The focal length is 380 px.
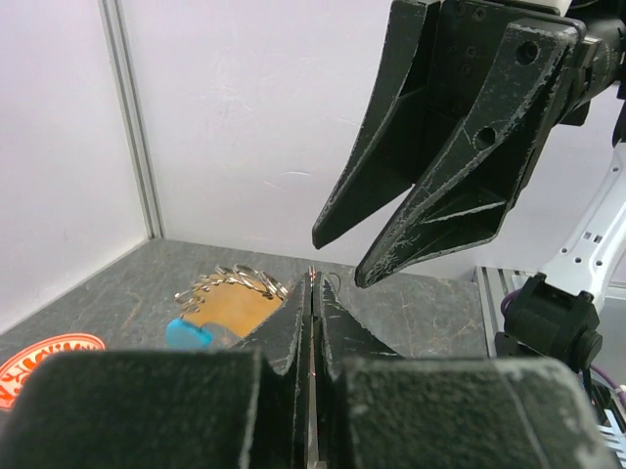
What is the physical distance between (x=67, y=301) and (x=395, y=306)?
22.05 inches

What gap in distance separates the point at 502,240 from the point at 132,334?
2.170ft

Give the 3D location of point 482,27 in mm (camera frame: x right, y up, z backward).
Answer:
(68, 87, -158)

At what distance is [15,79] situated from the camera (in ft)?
1.92

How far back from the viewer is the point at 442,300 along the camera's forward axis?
25.74 inches

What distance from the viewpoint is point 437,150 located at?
0.20 meters

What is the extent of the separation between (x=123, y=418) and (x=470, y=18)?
0.608 feet

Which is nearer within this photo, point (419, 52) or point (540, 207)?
point (419, 52)

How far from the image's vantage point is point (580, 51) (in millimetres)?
139

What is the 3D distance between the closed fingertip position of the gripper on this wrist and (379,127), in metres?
0.08

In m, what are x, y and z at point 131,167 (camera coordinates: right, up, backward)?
(-0.411, 0.150, -0.836)

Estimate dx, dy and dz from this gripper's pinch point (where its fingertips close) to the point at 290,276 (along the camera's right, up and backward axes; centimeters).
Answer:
(-5.1, -5.8, -58.5)

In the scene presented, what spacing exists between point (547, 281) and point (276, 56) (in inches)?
22.28

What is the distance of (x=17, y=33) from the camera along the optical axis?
0.58 meters

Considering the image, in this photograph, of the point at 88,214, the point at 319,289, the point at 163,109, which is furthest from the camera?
the point at 163,109

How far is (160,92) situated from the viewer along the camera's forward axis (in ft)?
2.55

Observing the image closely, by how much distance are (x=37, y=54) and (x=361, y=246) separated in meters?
0.65

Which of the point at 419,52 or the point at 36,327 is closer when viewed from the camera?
the point at 419,52

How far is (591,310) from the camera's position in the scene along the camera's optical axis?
0.38 m

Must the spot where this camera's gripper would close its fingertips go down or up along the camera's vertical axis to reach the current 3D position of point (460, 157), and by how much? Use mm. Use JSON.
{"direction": "up", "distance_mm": 51}

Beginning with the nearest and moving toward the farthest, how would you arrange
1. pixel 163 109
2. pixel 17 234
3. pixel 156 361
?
pixel 156 361 → pixel 17 234 → pixel 163 109

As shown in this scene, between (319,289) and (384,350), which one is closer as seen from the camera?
(384,350)

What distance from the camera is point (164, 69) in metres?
0.76

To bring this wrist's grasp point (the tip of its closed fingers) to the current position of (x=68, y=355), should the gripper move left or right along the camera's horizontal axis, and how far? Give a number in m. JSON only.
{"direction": "left", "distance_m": 0.021}

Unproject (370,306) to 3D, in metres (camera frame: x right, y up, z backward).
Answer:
(0.086, -0.117, -0.639)

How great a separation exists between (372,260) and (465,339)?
0.46 metres

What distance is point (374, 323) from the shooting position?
0.60 m
